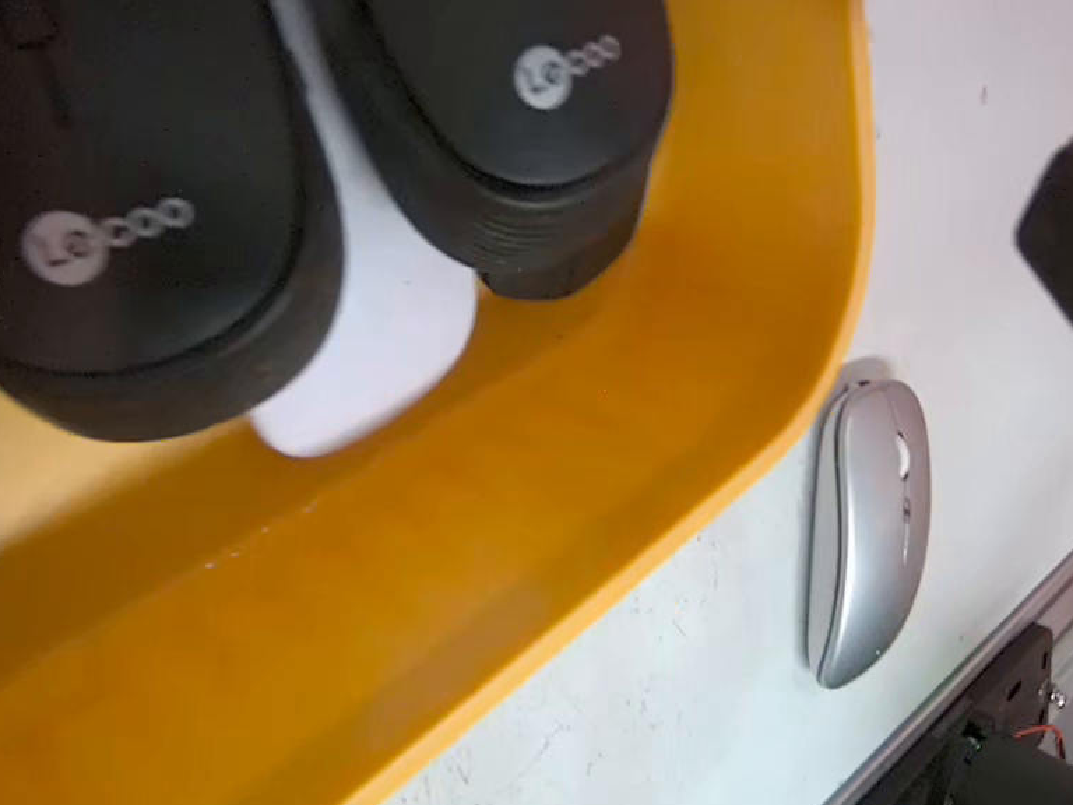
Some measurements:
Prompt: Held up as a printed transparency and seen from its printed side, which side of the silver mouse seen at (864, 515) would the white mouse seen at (382, 344) be on, left or right?
Response: left

Prompt: If the gripper were directly over the silver mouse seen at (864, 515) but should be over the white mouse seen at (382, 344), which way should it shift to correct the error, right or left?
Response: left

Prompt: If the true camera distance of the silver mouse seen at (864, 515) were mistakenly recorded as the distance of the white mouse seen at (382, 344), would the recorded value for the white mouse seen at (382, 344) be too low or too high?
Response: too high

Prompt: After turning the picture upside down, would the silver mouse seen at (864, 515) end up nearer the bottom edge than the white mouse seen at (382, 344)?
Response: no

Prompt: Imagine walking toward the camera from a point far beyond both objects along its line of sight. Which would you reach first, the silver mouse seen at (864, 515) or the white mouse seen at (382, 344)?
Response: the silver mouse

